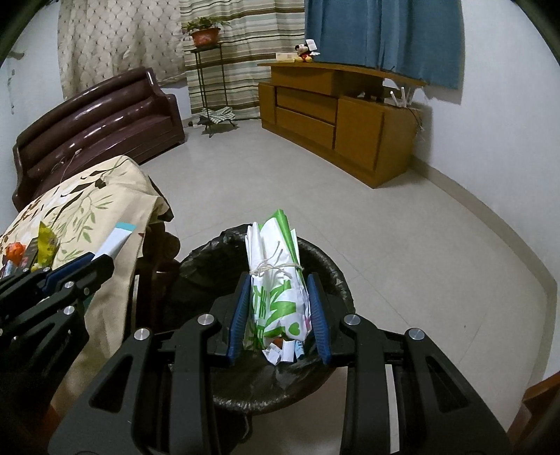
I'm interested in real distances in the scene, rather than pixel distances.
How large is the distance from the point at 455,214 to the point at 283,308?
1.436m

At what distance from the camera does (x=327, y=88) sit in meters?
1.059

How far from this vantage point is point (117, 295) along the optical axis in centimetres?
15.8

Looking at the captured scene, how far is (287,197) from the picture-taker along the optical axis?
117.7cm

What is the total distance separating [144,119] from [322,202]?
1.955 meters

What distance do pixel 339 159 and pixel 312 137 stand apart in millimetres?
272

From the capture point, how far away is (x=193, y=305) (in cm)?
28.3

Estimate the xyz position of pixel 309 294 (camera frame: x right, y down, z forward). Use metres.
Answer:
(0.015, 0.034, 0.104)

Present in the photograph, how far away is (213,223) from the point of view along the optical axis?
1053mm

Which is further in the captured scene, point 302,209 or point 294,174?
point 294,174

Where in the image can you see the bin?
[329,266]

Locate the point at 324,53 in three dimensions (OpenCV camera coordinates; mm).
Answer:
(391, -1507, 1409)

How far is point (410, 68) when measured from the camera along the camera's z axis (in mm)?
940

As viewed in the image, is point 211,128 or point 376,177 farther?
point 211,128

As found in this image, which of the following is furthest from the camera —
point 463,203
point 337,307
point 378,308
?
point 463,203

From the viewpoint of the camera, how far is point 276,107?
162.1 cm

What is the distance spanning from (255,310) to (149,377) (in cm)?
6.4

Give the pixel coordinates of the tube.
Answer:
(117, 238)

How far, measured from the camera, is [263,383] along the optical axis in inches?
7.59
